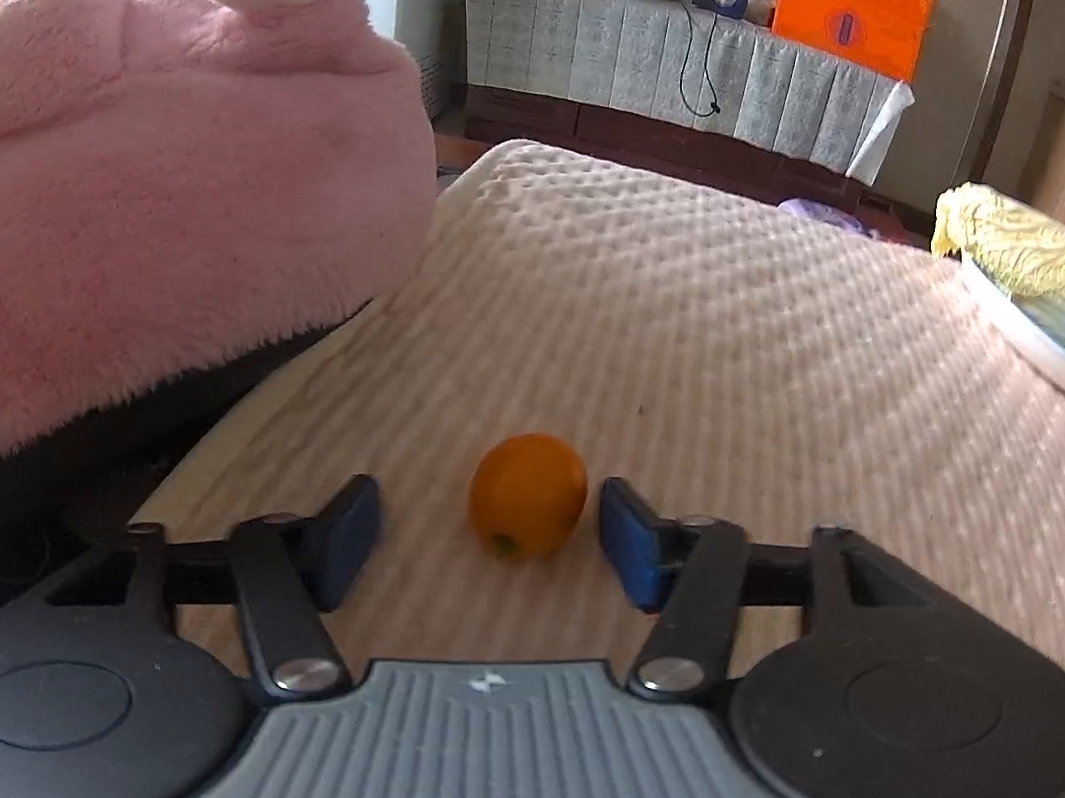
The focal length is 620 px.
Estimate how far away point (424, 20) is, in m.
1.50
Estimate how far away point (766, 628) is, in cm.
13.9
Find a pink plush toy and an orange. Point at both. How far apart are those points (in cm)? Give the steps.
Pink plush toy: pixel (181, 165), depth ≈ 14.2 cm
Orange: pixel (530, 486), depth ≈ 15.0 cm
Offset across the image ≈ 12.2 cm
Depth offset = 15.0 - 14.2 = 0.8 cm
Total distance = √(offset across the image² + depth offset²) = √(12.2² + 0.8²) = 12.2 cm
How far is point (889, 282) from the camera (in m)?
0.32
